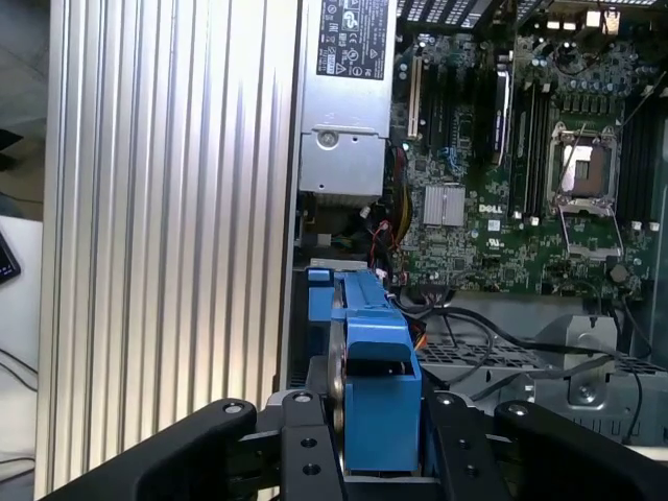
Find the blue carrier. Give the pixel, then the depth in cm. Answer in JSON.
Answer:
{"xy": [376, 356], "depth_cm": 11.4}

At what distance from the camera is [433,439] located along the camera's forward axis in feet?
0.33

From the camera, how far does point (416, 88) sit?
0.44m

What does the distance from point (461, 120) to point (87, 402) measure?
0.54m

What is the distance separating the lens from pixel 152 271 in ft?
1.55

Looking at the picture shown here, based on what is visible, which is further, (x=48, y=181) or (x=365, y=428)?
(x=48, y=181)

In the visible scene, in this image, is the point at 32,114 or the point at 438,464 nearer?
the point at 438,464

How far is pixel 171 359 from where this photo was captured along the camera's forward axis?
479mm

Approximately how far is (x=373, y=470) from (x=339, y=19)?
302mm

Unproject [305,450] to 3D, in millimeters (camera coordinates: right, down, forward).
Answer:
(-6, 43, 90)

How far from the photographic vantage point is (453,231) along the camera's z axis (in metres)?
0.46

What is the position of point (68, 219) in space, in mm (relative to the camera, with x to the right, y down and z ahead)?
(-305, -41, 468)

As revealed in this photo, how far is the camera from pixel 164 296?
1.560ft

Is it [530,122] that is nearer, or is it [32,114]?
[530,122]

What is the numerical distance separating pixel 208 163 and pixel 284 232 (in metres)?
0.22

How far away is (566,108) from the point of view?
1.483 ft

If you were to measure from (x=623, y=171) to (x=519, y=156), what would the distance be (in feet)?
0.41

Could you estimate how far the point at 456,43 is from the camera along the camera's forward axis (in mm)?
454
